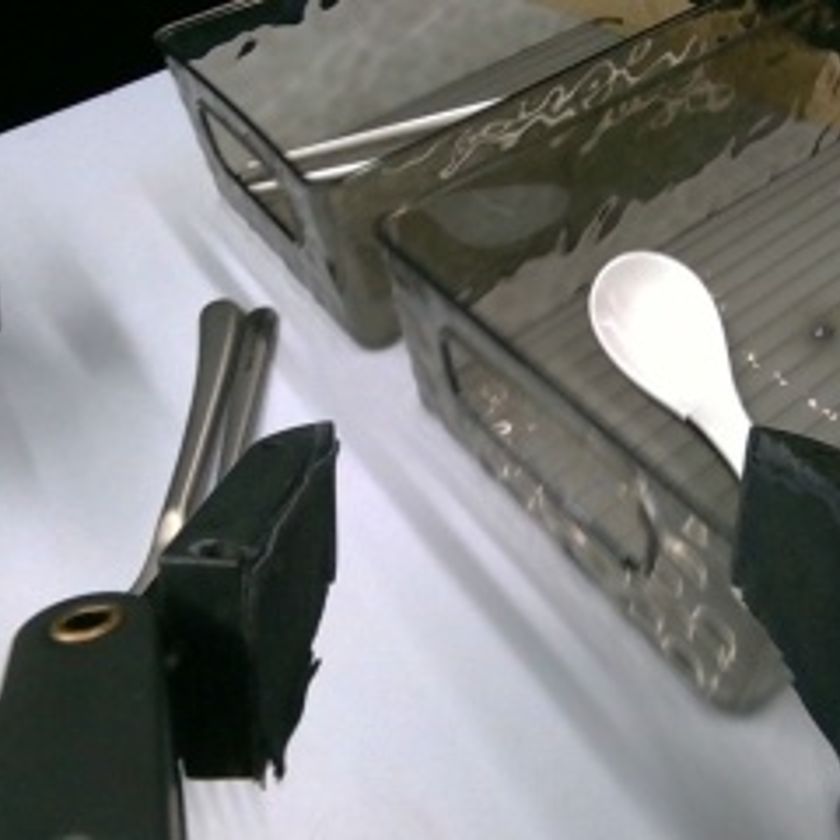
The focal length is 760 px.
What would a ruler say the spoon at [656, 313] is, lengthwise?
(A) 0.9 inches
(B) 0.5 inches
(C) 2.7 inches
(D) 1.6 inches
(C) 2.7 inches

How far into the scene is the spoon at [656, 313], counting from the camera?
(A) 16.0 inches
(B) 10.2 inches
(B) 10.2 inches

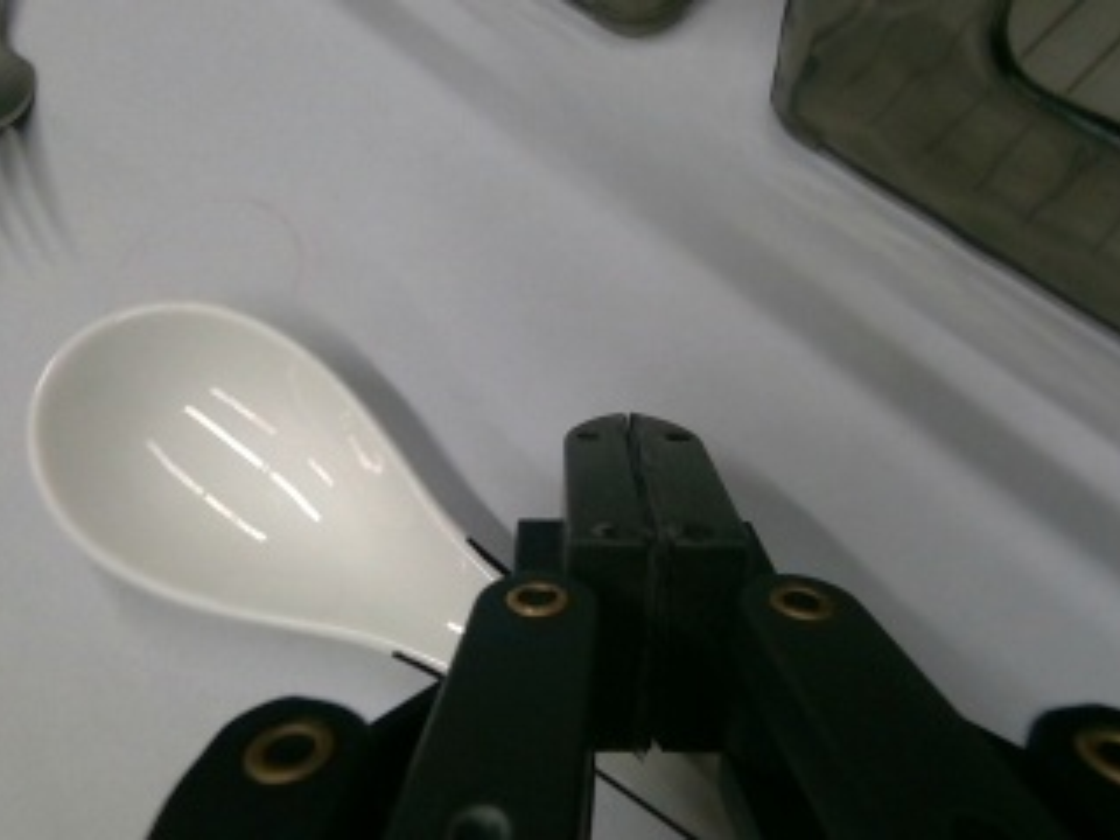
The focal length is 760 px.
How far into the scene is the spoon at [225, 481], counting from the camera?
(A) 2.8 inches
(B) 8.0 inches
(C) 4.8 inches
(C) 4.8 inches

